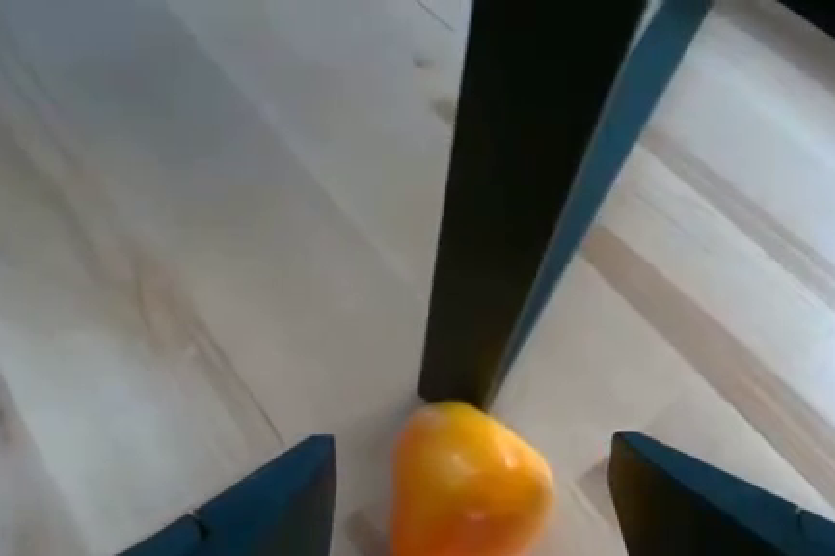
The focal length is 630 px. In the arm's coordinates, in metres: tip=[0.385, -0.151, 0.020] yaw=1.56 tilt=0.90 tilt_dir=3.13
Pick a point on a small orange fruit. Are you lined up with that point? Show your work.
Small orange fruit: pixel (467, 493)
Where the gripper would land if lowered straight down: (484, 458)
Gap right in the image ≈ -0.003 m
Gap up in the image ≈ -0.006 m
Image right, in the arm's axes = (cos(yaw), sin(yaw)) = (cos(1.56), sin(1.56)) = (0.011, 1.000)
Image up, in the arm's axes = (-sin(yaw), cos(yaw)) = (-1.000, 0.011)
Move = gap right × image right + gap up × image up = -0.003 × (0.011, 1.000) + (-0.006) × (-1.000, 0.011) = (0.006, -0.003) m
Target = tip + move = (0.385, -0.151) + (0.006, -0.003) = (0.391, -0.154) m
Distance to move = √(0.006² + (-0.003)²) = 0.007 m
Lined up (within 0.02 m)? 0.007 < 0.02, so yes
